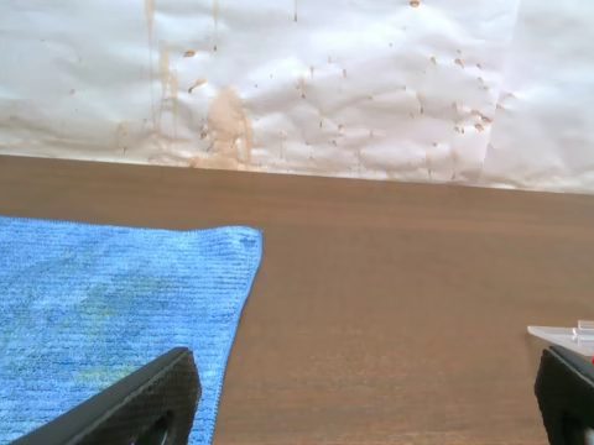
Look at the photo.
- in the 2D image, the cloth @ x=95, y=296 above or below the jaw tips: above
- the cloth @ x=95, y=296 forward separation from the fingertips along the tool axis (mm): 191
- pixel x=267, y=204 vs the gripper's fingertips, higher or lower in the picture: higher
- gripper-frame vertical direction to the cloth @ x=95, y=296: down
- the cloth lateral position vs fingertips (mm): 236 left
